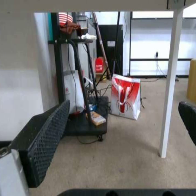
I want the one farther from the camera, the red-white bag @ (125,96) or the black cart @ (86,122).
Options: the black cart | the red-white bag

the red-white bag

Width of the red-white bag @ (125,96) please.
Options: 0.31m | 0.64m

0.31m

